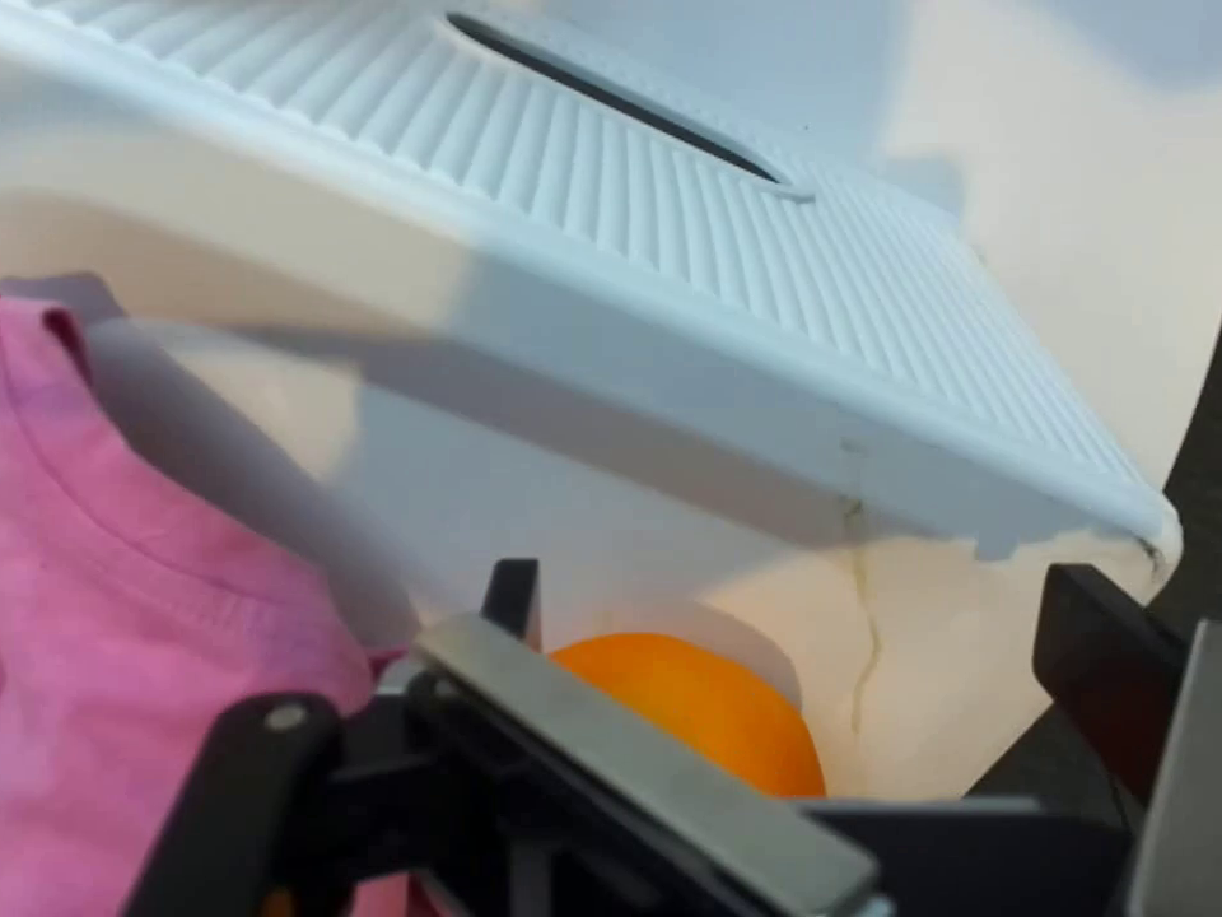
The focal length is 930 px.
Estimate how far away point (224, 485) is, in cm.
18.7
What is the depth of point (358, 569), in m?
0.200
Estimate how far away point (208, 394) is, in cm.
17.5
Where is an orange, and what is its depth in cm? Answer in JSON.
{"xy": [682, 685], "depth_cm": 19.7}
